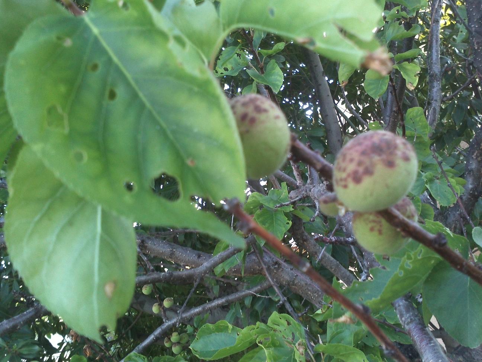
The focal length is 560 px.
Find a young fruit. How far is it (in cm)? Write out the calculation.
Pixel: (374, 171)
Edges: (338, 197), (411, 145)
Span in pixels = sqrt((411 - 338)^2 + (197 - 145)^2) = 90 px
True span: about 3.5 cm
Distance = focal length * true span / span in pixels = 560 * 3.5 / 90 = 21.8 cm
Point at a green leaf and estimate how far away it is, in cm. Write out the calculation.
Pixel: (68, 249)
Edges: (16, 161), (115, 327)
Span in pixels = sqrt((115 - 16)^2 + (327 - 161)^2) = 193 px
True span: about 7.5 cm
Distance = focal length * true span / span in pixels = 560 * 7.5 / 193 = 21.8 cm
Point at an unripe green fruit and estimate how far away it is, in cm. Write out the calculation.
Pixel: (261, 133)
Edges: (251, 94), (270, 173)
Span in pixels = sqrt((270 - 251)^2 + (173 - 94)^2) = 81 px
True span: about 3.1 cm
Distance = focal length * true span / span in pixels = 560 * 3.1 / 81 = 21.4 cm
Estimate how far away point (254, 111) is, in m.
0.215
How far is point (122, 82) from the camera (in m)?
0.200
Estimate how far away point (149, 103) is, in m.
0.199
